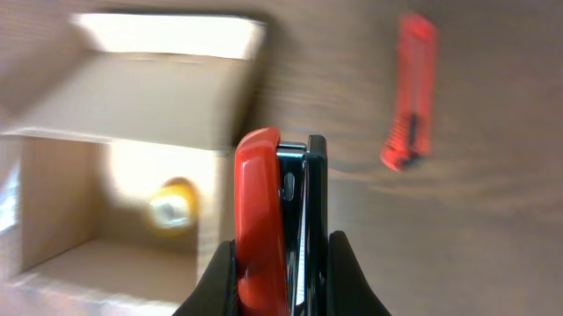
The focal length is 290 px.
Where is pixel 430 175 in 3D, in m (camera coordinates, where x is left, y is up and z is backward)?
(-0.157, -0.019, -0.293)

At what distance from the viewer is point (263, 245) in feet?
0.243

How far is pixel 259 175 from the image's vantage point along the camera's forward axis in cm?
7.3

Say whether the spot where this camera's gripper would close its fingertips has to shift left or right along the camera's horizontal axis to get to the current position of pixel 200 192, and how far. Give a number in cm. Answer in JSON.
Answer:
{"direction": "left", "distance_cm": 9.1}

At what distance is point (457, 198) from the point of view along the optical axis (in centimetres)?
29.1

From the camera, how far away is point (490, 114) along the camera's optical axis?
0.917ft

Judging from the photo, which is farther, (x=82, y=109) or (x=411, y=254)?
(x=411, y=254)

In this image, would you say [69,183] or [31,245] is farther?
[69,183]

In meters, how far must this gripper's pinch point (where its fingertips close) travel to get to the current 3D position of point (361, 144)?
0.229

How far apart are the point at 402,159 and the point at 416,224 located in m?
0.071

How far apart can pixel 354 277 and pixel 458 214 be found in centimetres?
28.9

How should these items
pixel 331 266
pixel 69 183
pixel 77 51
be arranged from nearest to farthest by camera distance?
pixel 331 266, pixel 69 183, pixel 77 51

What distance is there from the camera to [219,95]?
10.40 inches

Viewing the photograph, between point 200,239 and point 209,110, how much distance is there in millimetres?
165

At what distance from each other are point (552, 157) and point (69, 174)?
489 millimetres

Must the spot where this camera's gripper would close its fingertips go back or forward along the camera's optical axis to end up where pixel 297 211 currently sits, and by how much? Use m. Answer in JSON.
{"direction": "back", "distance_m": 0.017}

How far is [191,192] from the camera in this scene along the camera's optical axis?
1.064ft

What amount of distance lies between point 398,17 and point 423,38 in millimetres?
32

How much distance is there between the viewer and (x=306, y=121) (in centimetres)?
30.7

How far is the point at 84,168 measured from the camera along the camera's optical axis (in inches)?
12.56

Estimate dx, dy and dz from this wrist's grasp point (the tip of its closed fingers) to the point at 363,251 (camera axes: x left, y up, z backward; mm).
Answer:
(-93, -69, -216)

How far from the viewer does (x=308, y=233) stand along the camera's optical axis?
3.02 inches

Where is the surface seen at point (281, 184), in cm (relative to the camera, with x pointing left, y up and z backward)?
(-0.1, -0.8, -7.7)

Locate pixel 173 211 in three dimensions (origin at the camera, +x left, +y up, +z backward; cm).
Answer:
(11.8, -6.1, -32.1)

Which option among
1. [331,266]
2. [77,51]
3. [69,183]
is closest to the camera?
[331,266]

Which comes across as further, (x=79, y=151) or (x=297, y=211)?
(x=79, y=151)

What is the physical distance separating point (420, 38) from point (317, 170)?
27.4 cm
